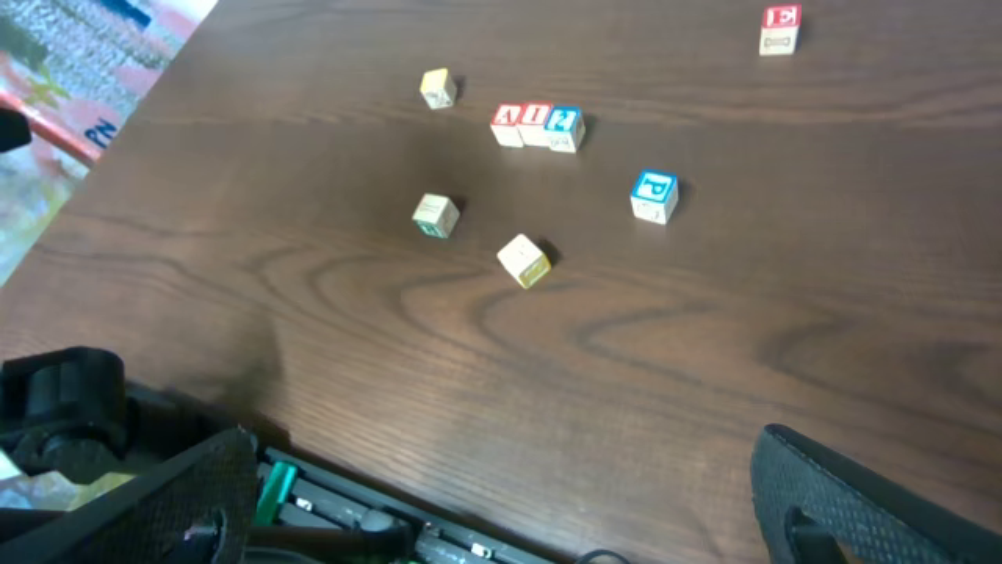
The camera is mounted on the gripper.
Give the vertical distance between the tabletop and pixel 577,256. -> 0.0cm
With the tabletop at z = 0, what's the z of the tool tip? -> 29.3cm
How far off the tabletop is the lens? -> 38.7cm
